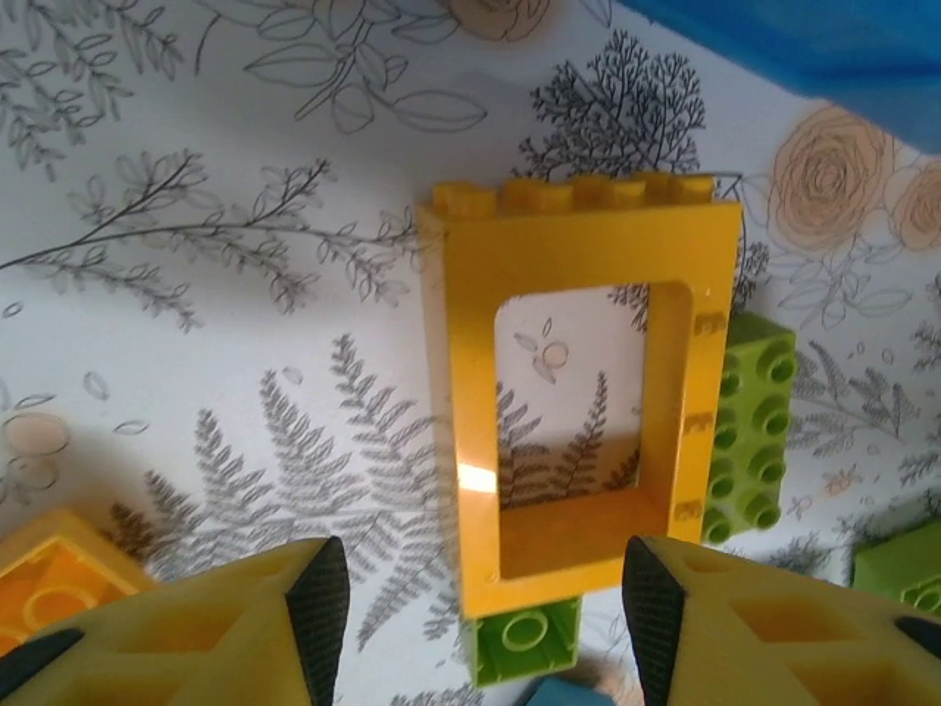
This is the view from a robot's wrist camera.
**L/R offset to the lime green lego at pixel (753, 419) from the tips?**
7.4 cm to the right

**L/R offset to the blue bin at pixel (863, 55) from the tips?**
6.4 cm to the right

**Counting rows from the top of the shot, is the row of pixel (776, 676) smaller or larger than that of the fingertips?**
Larger

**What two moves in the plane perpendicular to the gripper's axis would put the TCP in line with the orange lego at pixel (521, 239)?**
0.7 cm to the right / 4.4 cm up

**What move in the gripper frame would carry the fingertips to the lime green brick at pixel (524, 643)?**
1.2 cm to the right / 7.2 cm down / 4.0 cm forward

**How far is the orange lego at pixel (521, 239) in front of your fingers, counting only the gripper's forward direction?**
Approx. 3.8 cm

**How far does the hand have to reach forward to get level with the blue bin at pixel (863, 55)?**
Approx. 4.1 cm

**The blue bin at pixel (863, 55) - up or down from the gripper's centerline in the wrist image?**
Up

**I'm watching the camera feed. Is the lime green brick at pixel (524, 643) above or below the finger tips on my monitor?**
Below

